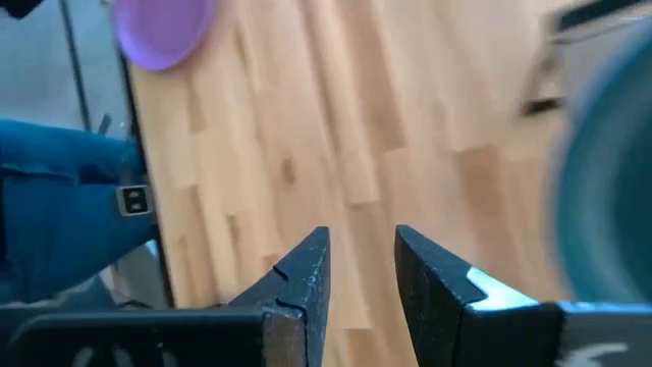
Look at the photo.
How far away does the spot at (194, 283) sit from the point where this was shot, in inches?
19.5 in
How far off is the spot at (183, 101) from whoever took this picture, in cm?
48.9 cm
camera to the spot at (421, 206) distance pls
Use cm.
35.5 cm
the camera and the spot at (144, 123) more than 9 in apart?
Yes
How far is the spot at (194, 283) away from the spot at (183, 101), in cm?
27.4 cm
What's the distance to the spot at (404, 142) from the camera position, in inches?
14.1 in
